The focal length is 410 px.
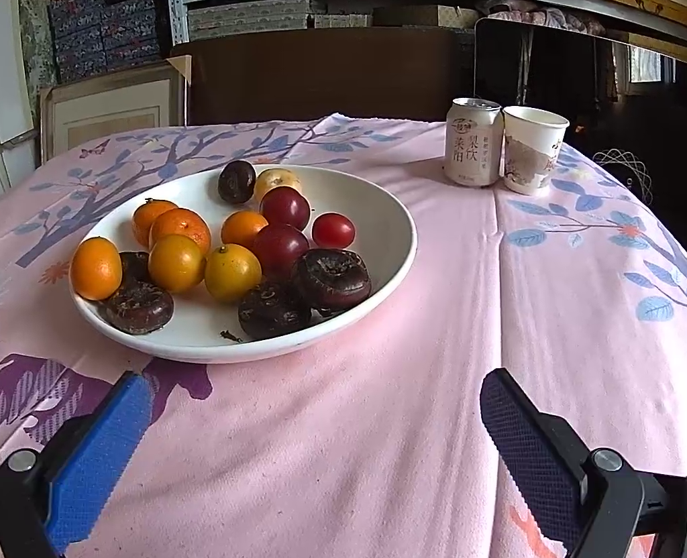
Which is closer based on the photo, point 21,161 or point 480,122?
point 480,122

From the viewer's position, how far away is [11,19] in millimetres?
896

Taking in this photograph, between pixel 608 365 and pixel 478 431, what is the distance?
0.326ft

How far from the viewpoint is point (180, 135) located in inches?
23.45

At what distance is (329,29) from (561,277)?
3.486 ft

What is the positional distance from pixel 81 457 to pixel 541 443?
0.098m

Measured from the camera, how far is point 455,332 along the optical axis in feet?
0.819

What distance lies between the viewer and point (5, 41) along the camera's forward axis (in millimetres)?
916

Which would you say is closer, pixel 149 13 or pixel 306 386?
pixel 306 386

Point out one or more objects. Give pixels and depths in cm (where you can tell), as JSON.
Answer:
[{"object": "white bowl", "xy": [392, 264]}, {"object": "paper cup", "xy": [533, 148], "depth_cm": 37.5}]

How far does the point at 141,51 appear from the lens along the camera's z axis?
116.9 centimetres

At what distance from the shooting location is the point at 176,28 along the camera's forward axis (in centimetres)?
107.3

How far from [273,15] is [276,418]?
4.079 ft

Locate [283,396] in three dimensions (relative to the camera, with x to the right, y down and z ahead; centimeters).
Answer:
(-3.2, 6.4, 21.7)

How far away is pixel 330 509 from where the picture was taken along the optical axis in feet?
0.529

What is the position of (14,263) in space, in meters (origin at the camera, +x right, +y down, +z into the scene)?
(-0.328, -0.011, 0.317)

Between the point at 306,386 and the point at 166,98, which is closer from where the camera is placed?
the point at 306,386

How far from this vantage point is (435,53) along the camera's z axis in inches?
40.58
